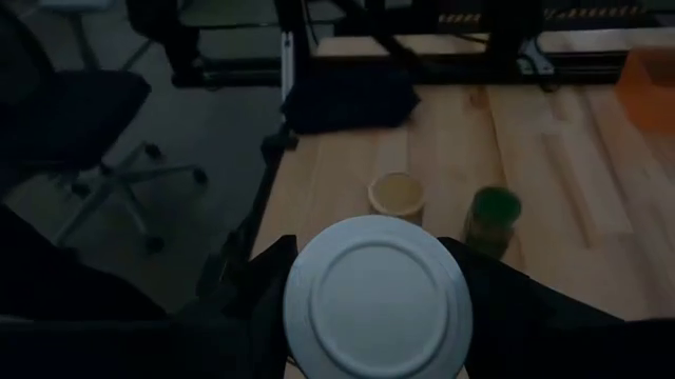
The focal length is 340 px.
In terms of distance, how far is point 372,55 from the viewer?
2.237 feet

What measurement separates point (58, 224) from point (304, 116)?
65.95 inches

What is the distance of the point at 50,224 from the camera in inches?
64.02

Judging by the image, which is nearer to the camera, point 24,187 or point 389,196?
point 389,196

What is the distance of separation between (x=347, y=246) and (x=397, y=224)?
0.014 meters

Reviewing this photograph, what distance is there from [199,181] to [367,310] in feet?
5.931

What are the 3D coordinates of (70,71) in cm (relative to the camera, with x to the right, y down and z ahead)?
(-119.3, -53.0, 149.7)

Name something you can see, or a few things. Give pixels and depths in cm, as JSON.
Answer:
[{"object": "lid", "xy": [378, 298], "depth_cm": 7.9}]

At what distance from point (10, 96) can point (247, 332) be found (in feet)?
6.097

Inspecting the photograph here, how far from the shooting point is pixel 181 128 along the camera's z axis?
2026 millimetres

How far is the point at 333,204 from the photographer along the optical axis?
0.485m

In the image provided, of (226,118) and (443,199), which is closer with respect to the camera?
(443,199)

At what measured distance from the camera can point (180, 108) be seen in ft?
7.065

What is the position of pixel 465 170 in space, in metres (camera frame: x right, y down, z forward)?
(0.183, -0.031, 0.500)

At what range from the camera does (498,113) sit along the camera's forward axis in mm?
570

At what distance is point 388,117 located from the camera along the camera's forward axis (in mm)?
571

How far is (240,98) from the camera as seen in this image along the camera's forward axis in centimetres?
216.1

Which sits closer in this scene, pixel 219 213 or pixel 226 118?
pixel 219 213
